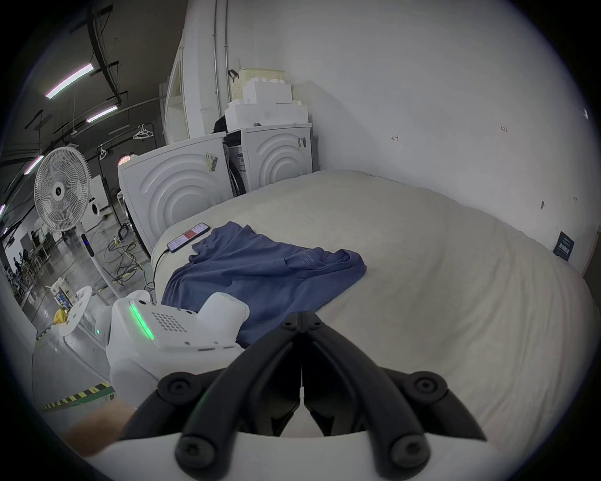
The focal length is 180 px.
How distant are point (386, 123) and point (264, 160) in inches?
30.83

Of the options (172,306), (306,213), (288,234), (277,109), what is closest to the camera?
(172,306)

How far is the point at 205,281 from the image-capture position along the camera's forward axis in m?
0.355

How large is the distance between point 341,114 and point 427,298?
1.246 m

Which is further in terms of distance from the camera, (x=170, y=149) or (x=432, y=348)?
(x=170, y=149)

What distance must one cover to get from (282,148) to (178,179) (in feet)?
2.164

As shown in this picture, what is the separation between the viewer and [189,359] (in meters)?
0.099

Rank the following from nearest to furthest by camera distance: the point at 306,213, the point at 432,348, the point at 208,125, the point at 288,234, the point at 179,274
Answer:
the point at 432,348
the point at 179,274
the point at 288,234
the point at 306,213
the point at 208,125

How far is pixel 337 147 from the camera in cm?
118.3

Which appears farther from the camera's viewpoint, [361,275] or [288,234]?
[288,234]

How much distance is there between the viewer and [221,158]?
80.7cm

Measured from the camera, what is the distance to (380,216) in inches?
20.89

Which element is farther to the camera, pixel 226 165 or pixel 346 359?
pixel 226 165

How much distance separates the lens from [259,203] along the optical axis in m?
0.713

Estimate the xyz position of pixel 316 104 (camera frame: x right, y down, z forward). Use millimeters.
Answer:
(129, -1052, 1109)

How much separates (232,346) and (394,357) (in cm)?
21.6

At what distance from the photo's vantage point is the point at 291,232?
1.625 feet

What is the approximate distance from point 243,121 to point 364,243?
93.1 cm

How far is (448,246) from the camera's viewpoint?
0.374 m

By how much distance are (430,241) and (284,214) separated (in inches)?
18.29

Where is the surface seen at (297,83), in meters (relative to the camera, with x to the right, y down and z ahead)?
(-0.021, -1.317, 1.111)

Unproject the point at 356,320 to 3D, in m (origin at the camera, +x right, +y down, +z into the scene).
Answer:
(0.091, 0.128, 0.258)

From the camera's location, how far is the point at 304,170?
4.085 ft
